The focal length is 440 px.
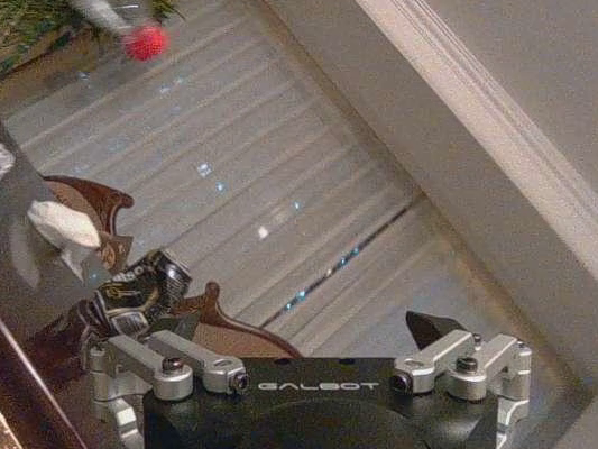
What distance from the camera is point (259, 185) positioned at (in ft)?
9.018

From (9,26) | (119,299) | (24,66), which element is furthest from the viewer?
(24,66)

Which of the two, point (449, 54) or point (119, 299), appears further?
point (449, 54)

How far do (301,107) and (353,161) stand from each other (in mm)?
503

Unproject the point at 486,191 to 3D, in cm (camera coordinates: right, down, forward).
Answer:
(94.1, -16.7, 223.4)

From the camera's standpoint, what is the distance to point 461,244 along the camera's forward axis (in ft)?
9.703

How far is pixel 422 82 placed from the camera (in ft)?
6.890

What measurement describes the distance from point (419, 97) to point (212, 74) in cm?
139.1

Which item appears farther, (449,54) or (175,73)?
(175,73)

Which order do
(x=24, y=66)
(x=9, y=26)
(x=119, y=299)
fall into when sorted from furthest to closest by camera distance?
1. (x=24, y=66)
2. (x=9, y=26)
3. (x=119, y=299)

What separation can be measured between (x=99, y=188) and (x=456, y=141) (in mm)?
1716

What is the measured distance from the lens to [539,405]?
2.797 metres

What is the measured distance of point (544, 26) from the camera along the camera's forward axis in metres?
1.723

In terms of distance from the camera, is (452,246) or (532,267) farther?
(452,246)

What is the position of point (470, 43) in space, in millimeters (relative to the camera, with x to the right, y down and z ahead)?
(797, -843, 2044)

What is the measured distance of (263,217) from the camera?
8.891 ft

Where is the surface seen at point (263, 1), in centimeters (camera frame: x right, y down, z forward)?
(-25.1, -156.4, 303.4)

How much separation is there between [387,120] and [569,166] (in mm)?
958

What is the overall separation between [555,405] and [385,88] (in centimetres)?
225.0

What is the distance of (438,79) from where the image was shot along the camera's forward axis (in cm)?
207.5

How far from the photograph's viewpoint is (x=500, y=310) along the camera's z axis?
2903 millimetres

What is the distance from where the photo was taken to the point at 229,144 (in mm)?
2774

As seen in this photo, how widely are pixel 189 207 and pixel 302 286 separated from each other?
84.0cm
